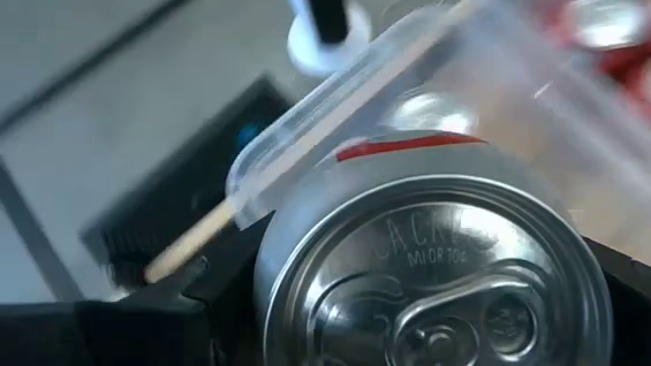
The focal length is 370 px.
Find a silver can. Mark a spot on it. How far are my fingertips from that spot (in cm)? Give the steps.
Where the fingertips would meet: at (406, 227), depth ≈ 11.0 cm
Silver can: at (605, 13), depth ≈ 26.7 cm
Forward = object depth - fingertip depth = 26.7 - 11.0 = 15.7 cm
Right of the fingertips ≈ 15.9 cm
Down from the fingertips ≈ -12.7 cm
Total distance = √(forward² + right² + down²) = √(15.7² + 15.9² + (-12.7)²) = 25.7 cm
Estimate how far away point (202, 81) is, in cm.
131.4
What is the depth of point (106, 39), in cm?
138.2
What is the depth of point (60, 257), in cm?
117.3
